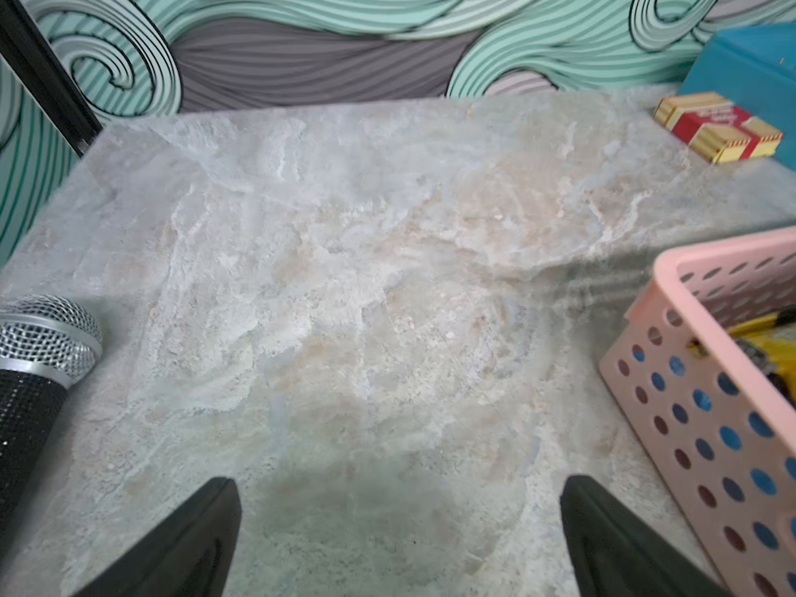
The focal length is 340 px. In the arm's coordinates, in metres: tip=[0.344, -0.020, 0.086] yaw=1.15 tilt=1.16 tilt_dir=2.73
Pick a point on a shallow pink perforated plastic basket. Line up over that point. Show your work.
Shallow pink perforated plastic basket: at (751, 480)
Going straight down, the gripper lands at: (401, 535)
Error right in the image ≈ 0.128 m
Error up in the image ≈ 0.010 m
Image right, in the arm's axes = (cos(yaw), sin(yaw)) = (cos(1.15), sin(1.15)) = (0.408, 0.913)
Image up, in the arm's axes = (-sin(yaw), cos(yaw)) = (-0.913, 0.408)
Move = error right × image right + error up × image up = 0.128 × (0.408, 0.913) + 0.010 × (-0.913, 0.408) = (0.043, 0.121) m
New position = tip + move = (0.344, -0.020) + (0.043, 0.121) = (0.387, 0.101) m
Distance to move = √(0.043² + 0.121²) = 0.128 m
Already lined up (within 0.02 m)? 0.128 ≥ 0.02, so no
